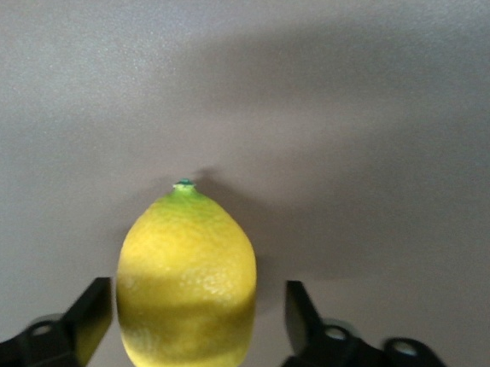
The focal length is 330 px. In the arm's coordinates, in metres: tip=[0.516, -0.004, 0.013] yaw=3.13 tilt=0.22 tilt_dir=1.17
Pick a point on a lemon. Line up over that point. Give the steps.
Lemon: at (187, 272)
Spot straight below the gripper: (203, 277)
Gap right in the picture ≈ 0.003 m
Gap up in the picture ≈ 0.040 m
Picture right, in the arm's axes = (cos(yaw), sin(yaw)) = (cos(3.13), sin(3.13)) = (-1.000, 0.012)
Picture up, in the arm's axes = (-sin(yaw), cos(yaw)) = (-0.012, -1.000)
Move = gap right · picture right + gap up · picture up = 0.003 · (-1.000, 0.012) + 0.040 · (-0.012, -1.000) = (-0.003, -0.040) m
Goal = tip + move = (0.516, -0.004) + (-0.003, -0.040) = (0.513, -0.044) m
Length of the move = √((-0.003)² + (-0.040)²) = 0.040 m
Already lined up (within 0.02 m)? 0.040 ≥ 0.02, so no
